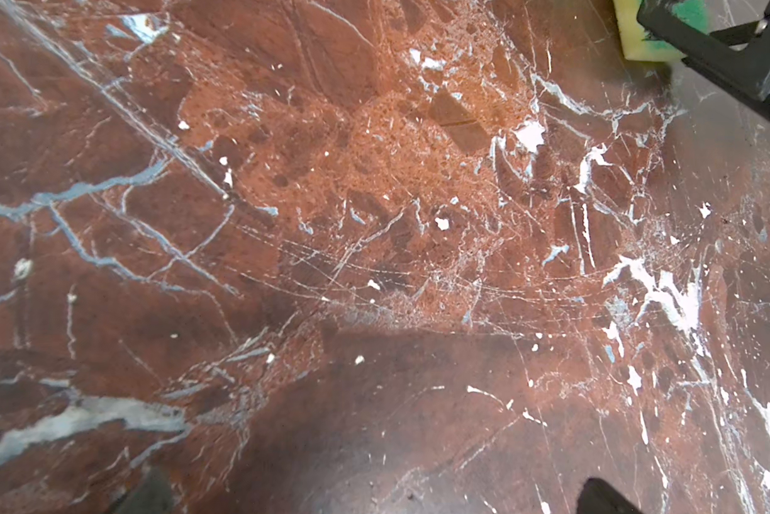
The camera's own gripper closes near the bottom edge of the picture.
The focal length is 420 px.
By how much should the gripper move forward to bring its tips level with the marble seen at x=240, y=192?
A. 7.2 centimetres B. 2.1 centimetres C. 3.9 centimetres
A
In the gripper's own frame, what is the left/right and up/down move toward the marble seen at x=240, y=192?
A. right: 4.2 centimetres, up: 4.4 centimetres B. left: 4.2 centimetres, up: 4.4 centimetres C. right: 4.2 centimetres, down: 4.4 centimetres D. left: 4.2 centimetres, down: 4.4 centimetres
B
